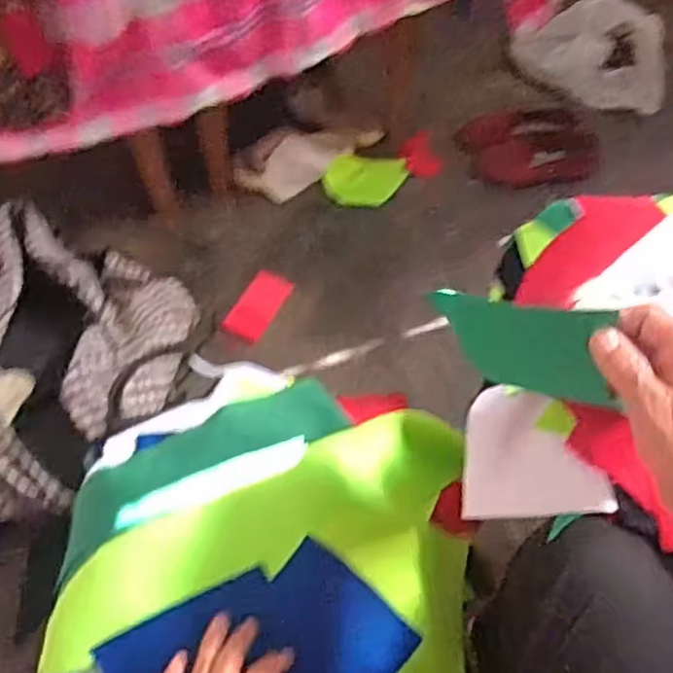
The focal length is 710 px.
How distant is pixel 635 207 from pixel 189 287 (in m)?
0.721

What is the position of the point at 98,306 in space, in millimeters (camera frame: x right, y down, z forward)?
(-355, -44, 1059)

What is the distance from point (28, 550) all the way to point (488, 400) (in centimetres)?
63.2

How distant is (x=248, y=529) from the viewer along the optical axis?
0.601 meters

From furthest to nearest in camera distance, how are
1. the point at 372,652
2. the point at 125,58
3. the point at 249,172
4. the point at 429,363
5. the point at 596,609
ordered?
the point at 249,172, the point at 429,363, the point at 125,58, the point at 372,652, the point at 596,609

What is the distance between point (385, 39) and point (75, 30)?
631 millimetres

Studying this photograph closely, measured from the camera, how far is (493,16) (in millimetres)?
1433

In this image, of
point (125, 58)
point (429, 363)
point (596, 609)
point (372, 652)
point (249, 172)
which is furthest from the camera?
point (249, 172)

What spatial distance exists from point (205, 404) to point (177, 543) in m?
0.137

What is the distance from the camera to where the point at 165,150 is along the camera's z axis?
1.200 metres

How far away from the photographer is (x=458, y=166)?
1.407 m

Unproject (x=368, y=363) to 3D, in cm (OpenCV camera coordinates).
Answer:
(5.0, 4.2, 112.6)

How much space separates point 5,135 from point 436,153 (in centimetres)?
79.4

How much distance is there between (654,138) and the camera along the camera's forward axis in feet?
5.109

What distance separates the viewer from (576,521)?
0.526 meters

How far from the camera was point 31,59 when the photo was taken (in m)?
0.892

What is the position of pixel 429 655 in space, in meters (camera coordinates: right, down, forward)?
(0.077, 0.263, 0.585)

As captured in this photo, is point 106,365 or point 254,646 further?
point 106,365

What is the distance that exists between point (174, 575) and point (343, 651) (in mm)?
152

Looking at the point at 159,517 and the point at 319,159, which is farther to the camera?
the point at 319,159

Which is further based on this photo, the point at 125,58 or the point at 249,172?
the point at 249,172

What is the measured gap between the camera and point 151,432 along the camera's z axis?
0.667 meters

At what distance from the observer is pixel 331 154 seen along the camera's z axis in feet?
4.420
